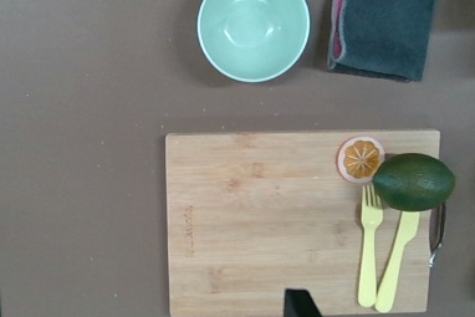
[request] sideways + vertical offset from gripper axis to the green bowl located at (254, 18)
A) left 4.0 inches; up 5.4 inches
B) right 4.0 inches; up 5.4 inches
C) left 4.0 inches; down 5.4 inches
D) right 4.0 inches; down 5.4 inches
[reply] B
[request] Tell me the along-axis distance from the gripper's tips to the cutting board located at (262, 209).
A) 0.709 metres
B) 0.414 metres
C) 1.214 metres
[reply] B
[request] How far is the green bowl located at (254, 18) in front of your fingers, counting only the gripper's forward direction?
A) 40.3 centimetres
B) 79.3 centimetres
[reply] A
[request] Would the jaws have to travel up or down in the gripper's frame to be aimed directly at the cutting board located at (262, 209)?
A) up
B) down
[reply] B
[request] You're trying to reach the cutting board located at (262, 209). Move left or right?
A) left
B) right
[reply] B
